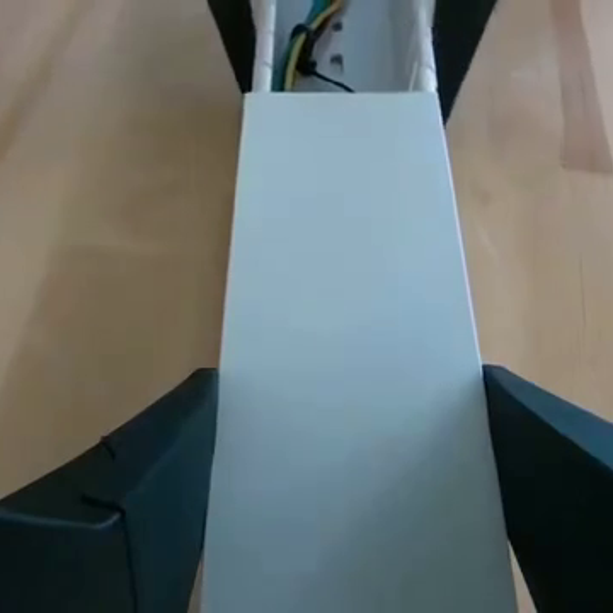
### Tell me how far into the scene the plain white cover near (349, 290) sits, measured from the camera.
Approx. 11.4 cm

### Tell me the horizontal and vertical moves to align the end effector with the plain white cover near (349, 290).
0.4 cm left; 1.8 cm up

